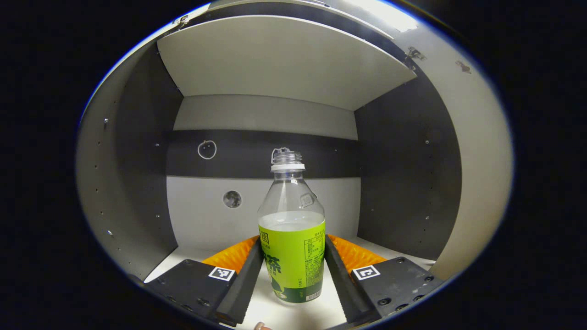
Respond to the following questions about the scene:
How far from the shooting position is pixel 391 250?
0.801ft

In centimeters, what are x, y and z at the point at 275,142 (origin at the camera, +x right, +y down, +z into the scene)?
(-3.8, -6.4, 32.6)

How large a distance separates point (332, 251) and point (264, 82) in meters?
0.36

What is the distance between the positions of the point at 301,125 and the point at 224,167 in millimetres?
215

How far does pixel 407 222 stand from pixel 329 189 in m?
0.21

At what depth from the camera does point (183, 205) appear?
25.7 centimetres

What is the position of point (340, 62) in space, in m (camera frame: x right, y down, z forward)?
(0.093, -0.229, 0.203)

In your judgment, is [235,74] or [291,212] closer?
[291,212]

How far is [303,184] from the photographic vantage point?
0.410ft

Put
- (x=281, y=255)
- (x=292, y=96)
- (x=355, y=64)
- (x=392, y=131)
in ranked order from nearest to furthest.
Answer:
(x=281, y=255) → (x=355, y=64) → (x=392, y=131) → (x=292, y=96)

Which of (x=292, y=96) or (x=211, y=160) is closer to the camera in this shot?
(x=211, y=160)

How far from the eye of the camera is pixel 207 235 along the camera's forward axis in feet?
0.87

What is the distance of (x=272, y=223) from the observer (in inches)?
4.19

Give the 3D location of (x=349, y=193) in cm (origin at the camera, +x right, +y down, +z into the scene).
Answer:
(15.5, 8.1, 37.3)

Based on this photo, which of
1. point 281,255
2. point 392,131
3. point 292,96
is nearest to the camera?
point 281,255

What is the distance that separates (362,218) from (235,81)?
1.720 ft

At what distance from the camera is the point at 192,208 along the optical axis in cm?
26.3

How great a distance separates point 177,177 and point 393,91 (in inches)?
22.20

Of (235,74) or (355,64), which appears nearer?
(355,64)

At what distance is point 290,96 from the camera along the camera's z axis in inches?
13.53

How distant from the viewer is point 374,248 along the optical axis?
0.926ft

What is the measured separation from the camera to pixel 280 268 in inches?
3.96

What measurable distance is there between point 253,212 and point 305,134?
0.784 ft
